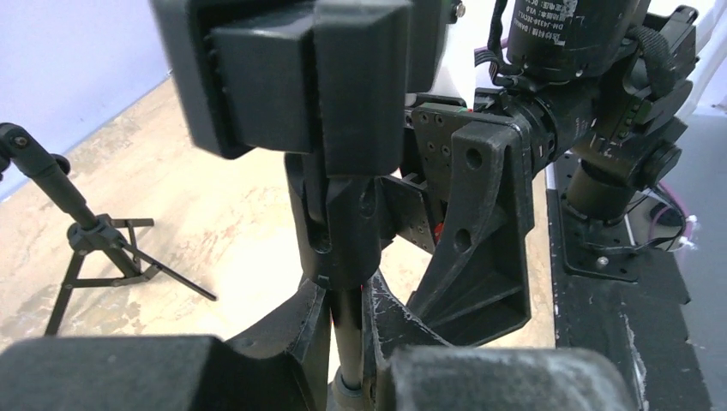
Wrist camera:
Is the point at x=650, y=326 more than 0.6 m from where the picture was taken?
no

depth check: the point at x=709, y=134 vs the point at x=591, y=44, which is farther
the point at x=709, y=134

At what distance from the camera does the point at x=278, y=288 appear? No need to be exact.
0.39 m

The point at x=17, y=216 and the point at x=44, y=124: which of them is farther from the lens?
the point at x=44, y=124

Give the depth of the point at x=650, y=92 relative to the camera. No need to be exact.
0.23 m

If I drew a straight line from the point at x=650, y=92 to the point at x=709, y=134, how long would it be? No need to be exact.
0.43 m

